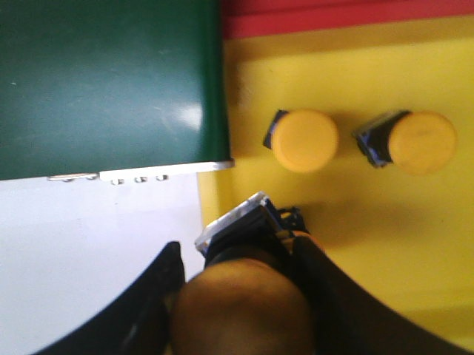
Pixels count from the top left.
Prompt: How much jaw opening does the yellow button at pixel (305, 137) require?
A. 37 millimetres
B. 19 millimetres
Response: A.

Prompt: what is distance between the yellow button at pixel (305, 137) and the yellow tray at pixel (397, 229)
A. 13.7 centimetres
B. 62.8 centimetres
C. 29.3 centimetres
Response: A.

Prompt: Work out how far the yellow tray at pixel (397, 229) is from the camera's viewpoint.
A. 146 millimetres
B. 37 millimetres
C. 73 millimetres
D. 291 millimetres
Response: D.

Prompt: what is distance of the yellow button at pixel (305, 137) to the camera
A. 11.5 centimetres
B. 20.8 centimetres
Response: B.

